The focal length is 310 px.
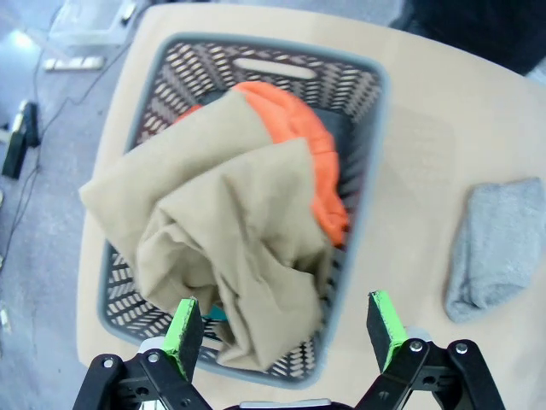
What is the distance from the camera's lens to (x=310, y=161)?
209 millimetres

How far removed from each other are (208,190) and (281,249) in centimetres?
7.1

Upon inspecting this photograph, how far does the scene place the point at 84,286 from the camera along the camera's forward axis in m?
0.396

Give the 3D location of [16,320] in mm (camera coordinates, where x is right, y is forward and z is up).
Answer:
(-1552, 1324, -703)

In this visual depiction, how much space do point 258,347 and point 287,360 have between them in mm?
76

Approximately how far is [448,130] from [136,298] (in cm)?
44.4

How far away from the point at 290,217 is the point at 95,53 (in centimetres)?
172.5

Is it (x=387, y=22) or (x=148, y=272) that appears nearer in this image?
(x=148, y=272)

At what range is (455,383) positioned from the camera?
0.264ft

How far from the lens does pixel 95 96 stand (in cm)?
134.6

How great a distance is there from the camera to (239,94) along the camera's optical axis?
23.1 centimetres

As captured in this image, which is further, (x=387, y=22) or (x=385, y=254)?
(x=387, y=22)

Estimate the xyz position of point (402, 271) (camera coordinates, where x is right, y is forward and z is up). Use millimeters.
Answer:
(163, 359, -83)

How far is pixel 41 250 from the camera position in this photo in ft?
4.357

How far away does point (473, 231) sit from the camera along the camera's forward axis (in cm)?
33.0

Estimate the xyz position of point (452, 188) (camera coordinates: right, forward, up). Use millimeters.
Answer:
(235, 356, 22)

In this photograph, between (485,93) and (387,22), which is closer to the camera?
(485,93)

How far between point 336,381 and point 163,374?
1.150 feet

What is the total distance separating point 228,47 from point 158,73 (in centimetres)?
7.3

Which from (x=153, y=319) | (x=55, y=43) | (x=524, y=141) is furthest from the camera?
(x=55, y=43)

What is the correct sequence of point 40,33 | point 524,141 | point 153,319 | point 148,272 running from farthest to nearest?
point 40,33, point 524,141, point 153,319, point 148,272

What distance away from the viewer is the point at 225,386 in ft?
1.220

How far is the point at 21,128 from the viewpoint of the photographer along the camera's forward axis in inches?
53.29
